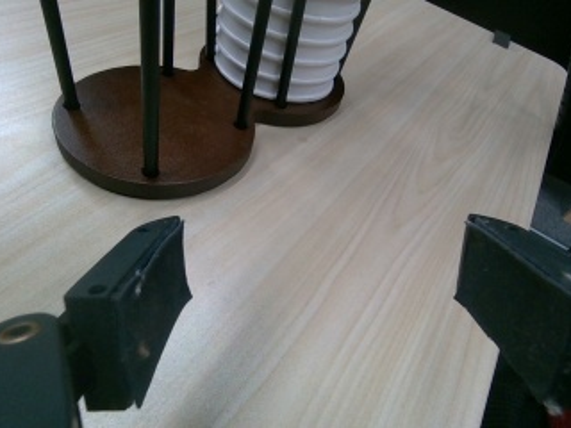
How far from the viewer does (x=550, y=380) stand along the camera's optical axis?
6.8cm

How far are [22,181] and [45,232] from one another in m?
0.034

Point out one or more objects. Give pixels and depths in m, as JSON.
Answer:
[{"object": "holder", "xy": [166, 134], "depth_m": 0.206}]

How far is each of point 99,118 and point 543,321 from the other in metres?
0.209

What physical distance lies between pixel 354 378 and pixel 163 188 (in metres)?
0.121

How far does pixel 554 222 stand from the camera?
4.432 feet

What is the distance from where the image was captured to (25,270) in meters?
0.153

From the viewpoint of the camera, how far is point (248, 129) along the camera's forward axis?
227mm

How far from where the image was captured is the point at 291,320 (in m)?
0.166

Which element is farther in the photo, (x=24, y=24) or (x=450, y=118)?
(x=450, y=118)

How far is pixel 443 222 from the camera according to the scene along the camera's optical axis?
0.761ft

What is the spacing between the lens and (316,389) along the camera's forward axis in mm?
149

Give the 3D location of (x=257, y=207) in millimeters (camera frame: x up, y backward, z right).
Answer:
(3, -203, -15)

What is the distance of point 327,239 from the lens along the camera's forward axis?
201 millimetres

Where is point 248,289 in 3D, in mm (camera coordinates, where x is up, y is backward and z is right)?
(-34, -171, -16)

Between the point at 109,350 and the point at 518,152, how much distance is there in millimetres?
335

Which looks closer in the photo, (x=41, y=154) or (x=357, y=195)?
(x=41, y=154)

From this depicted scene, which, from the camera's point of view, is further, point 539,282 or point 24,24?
point 24,24
